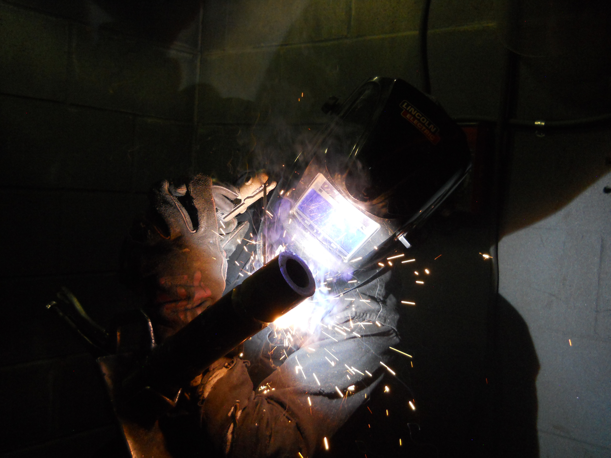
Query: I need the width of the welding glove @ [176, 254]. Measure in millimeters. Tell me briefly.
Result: 152 millimetres or so.
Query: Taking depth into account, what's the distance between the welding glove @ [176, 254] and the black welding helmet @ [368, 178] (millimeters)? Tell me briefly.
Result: About 300 millimetres.
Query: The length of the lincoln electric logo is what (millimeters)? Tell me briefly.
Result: I'd put the lincoln electric logo at 72 millimetres.
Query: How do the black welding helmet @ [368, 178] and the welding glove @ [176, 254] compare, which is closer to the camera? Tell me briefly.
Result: The black welding helmet is in front.
